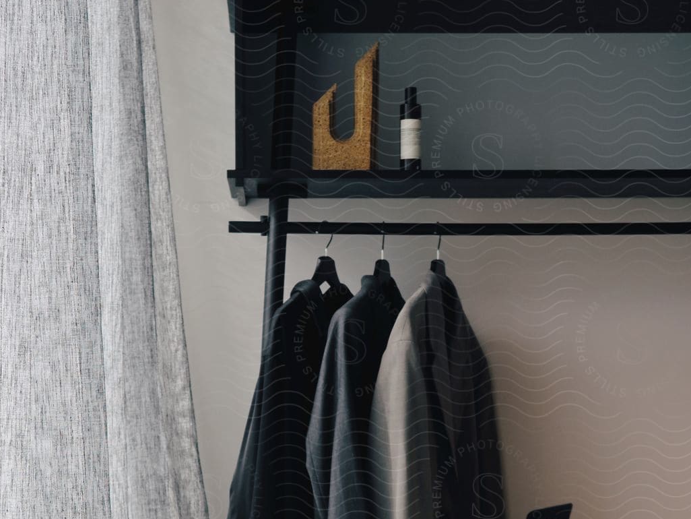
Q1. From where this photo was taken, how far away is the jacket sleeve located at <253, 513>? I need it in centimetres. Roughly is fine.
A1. 242

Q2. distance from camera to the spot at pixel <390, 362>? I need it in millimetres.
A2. 2430

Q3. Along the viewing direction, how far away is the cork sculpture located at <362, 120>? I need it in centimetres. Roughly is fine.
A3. 261

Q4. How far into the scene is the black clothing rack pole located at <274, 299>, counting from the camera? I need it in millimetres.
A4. 2541

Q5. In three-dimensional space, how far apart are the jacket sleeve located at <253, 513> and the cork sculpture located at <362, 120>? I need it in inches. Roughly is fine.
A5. 33

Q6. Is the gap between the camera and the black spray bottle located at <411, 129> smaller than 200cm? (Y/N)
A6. N.

